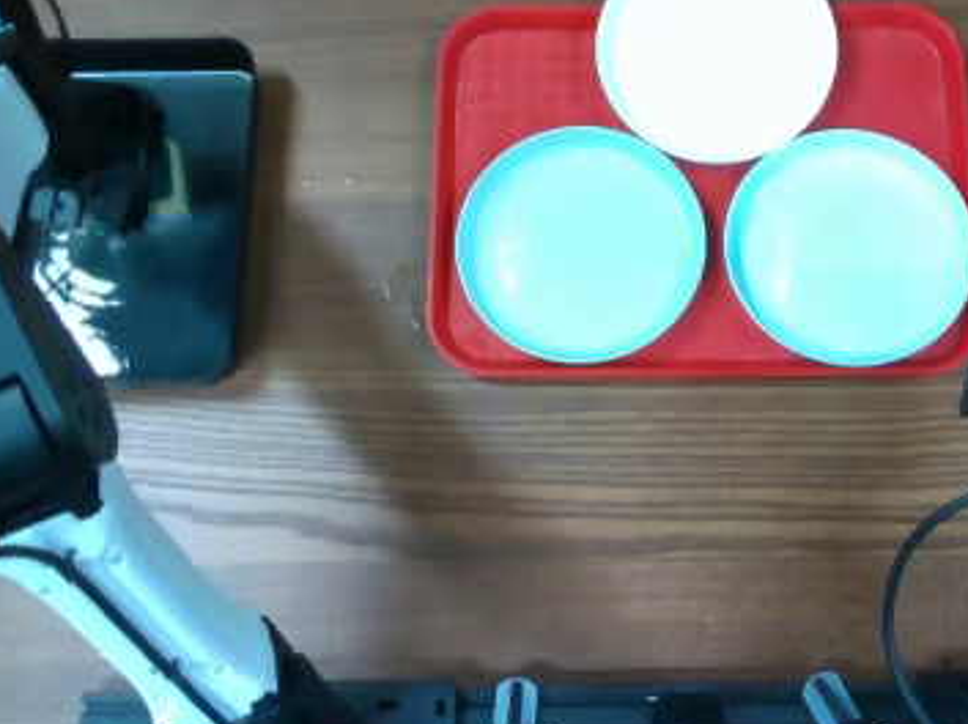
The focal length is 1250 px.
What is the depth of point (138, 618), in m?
0.592
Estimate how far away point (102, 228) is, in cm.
84.7
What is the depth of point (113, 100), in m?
0.854
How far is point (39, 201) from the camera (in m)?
0.850
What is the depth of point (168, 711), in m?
0.644
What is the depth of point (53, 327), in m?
0.526
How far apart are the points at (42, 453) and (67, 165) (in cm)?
32.0
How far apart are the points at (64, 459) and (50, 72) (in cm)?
29.3
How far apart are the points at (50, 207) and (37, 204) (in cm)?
1.0
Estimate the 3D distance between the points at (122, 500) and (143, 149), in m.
0.347
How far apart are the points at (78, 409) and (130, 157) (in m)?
0.374
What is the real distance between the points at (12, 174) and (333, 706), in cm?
35.2
